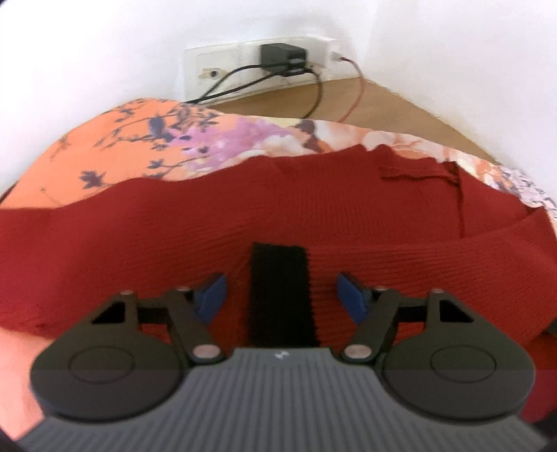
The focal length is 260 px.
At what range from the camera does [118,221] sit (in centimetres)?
17.7

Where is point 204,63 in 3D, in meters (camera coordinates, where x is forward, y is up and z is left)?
(0.310, 0.215, 0.111)

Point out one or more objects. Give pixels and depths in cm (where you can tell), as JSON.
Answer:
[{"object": "red sweater", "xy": [174, 236], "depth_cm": 18.0}, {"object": "black band", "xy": [281, 296]}]

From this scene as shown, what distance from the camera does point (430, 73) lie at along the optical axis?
42.0cm

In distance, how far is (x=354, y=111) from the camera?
40.8 centimetres

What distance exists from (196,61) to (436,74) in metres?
0.457

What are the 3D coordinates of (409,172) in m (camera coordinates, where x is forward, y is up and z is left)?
(0.266, 0.048, -0.142)

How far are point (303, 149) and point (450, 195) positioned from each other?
0.180 metres

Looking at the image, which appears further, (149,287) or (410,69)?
(410,69)

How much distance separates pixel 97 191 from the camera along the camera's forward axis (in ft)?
0.697

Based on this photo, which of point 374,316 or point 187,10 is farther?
point 187,10

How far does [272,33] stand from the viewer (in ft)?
1.130

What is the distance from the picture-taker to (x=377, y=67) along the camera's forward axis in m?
0.509

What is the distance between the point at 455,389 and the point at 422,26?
0.595m

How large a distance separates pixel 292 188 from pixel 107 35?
0.288 meters

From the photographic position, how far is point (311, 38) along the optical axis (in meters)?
0.373

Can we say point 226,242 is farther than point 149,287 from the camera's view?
Yes

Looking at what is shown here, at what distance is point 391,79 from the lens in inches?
19.69
